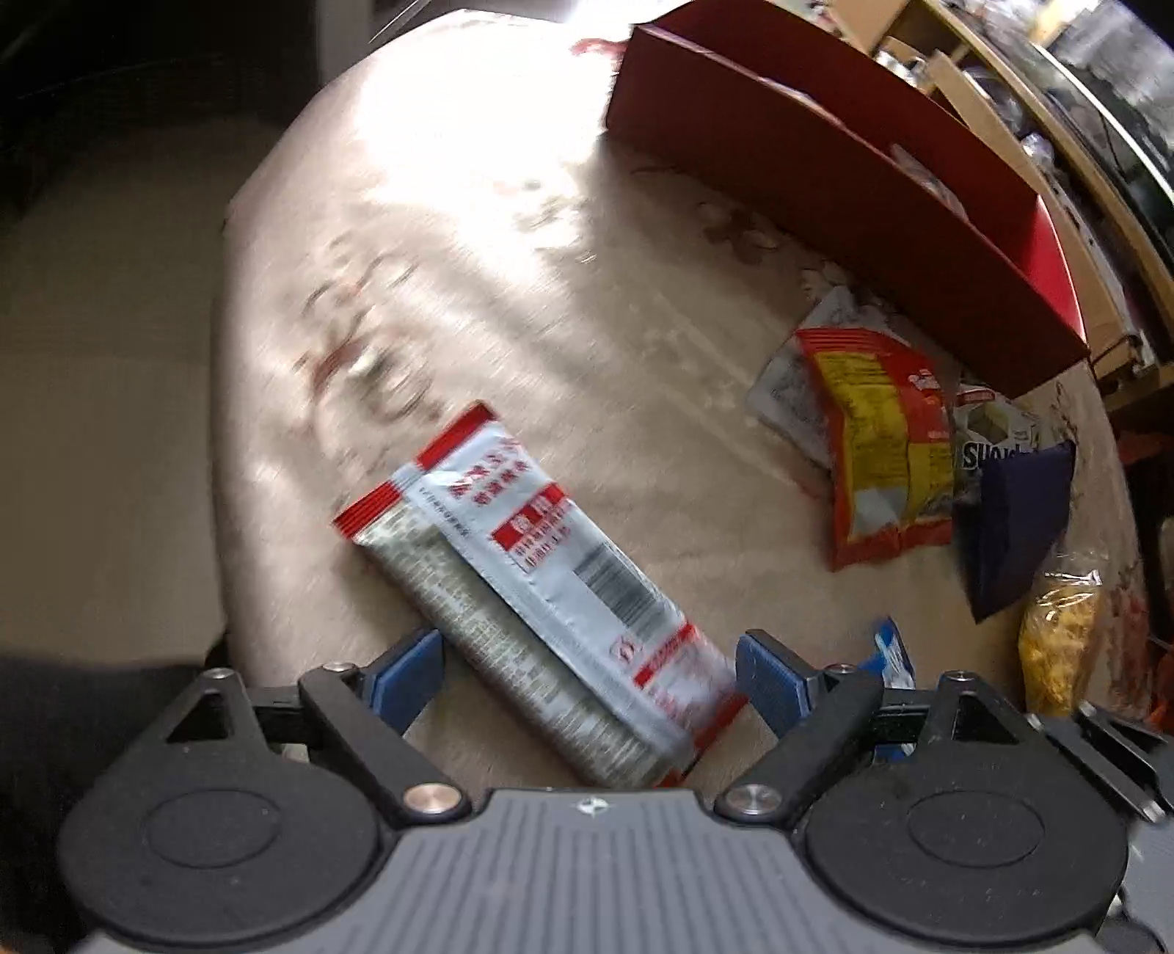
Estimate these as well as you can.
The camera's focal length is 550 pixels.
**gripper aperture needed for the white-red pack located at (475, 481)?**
About 3.4 cm.

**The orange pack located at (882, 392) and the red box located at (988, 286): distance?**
About 10.1 cm.

